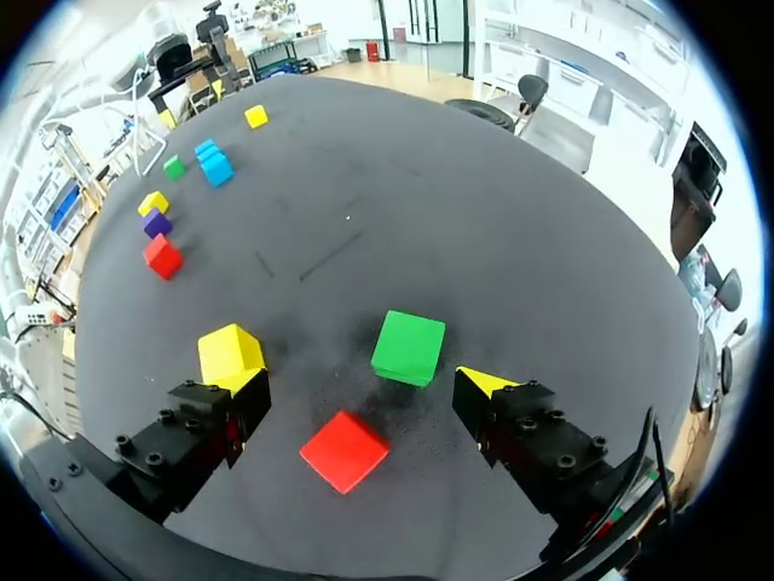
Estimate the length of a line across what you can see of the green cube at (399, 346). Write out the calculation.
True size: about 2.9 cm
Edge pixels: (378, 341), (439, 356)
Size in pixels = sqrt((439 - 378)^2 + (356 - 341)^2) = 63 px
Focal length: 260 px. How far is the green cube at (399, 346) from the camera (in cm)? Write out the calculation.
Distance from the camera = focal length * true size / size in pixels = 260 * 2.9 / 63 = 12.0 cm
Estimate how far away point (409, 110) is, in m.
0.31
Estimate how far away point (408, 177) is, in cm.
22.2
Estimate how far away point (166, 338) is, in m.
0.16
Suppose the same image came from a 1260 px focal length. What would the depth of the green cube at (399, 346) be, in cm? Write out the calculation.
Distance from the camera = focal length * true size / size in pixels = 1260 * 2.9 / 63 = 58.0 cm
